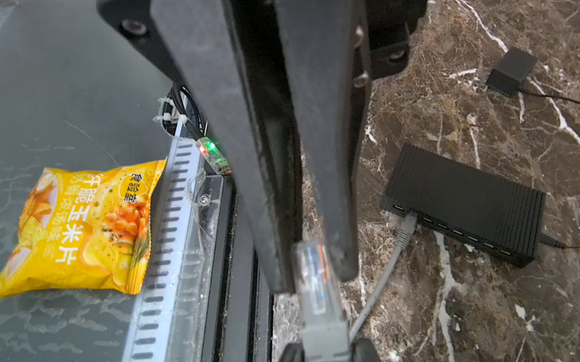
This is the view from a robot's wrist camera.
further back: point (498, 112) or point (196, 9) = point (498, 112)
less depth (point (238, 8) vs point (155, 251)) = point (238, 8)
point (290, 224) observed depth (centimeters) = 9.0
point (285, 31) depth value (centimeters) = 7.4
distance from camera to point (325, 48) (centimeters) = 7.2
